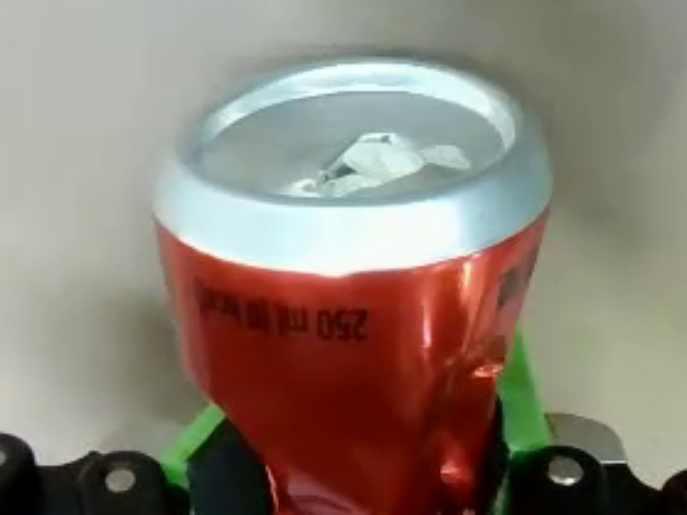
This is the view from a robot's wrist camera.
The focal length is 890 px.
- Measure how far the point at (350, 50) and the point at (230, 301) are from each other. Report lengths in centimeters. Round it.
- 5 cm
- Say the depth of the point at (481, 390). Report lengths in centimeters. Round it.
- 12 cm
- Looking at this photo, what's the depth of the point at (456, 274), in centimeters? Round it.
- 11 cm
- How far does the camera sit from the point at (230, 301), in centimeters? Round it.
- 11 cm
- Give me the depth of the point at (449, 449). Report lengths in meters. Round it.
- 0.12 m
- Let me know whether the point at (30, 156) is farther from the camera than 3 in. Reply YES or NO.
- YES
